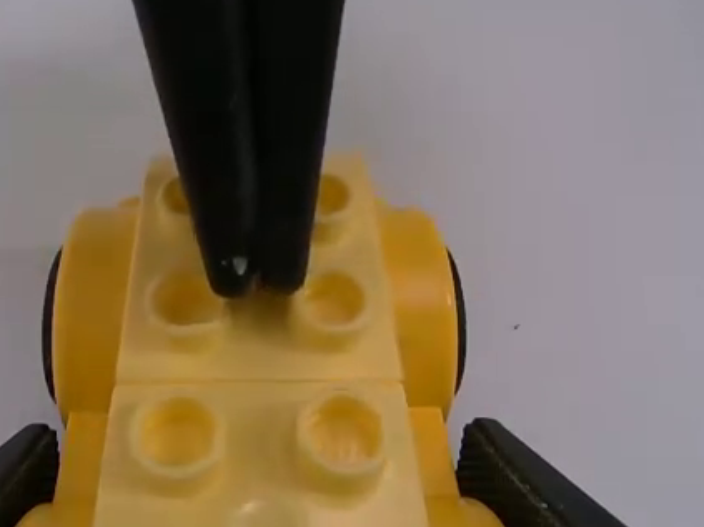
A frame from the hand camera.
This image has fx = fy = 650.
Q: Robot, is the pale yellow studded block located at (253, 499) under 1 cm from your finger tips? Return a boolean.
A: false
